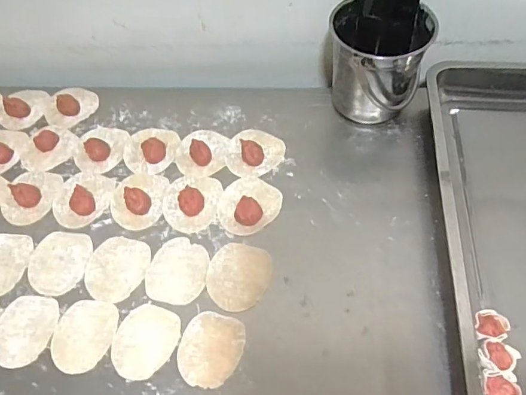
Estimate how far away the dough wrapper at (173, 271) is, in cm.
54.0
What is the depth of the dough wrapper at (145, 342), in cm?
49.2
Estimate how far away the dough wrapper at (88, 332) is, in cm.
50.1
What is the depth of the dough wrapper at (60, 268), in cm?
55.4
